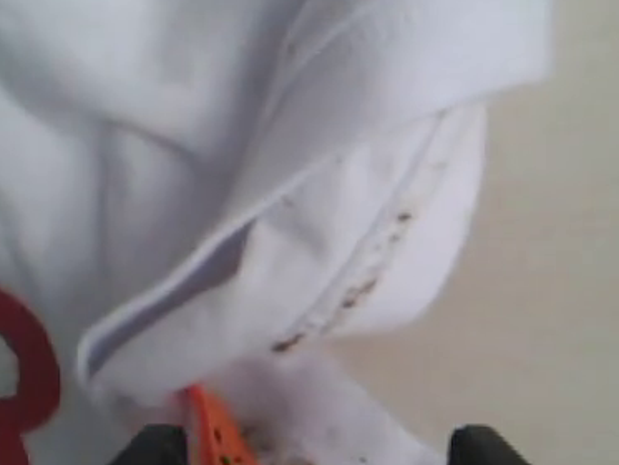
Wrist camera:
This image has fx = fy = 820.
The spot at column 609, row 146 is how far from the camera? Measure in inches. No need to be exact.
about 5 in

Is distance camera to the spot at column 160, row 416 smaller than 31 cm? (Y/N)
Y

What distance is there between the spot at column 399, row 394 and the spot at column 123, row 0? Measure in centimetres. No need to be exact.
about 9 cm

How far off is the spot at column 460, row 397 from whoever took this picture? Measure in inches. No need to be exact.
about 6 in

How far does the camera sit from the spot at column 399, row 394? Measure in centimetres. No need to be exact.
about 16 cm

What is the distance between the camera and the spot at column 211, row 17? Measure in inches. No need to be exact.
about 6 in

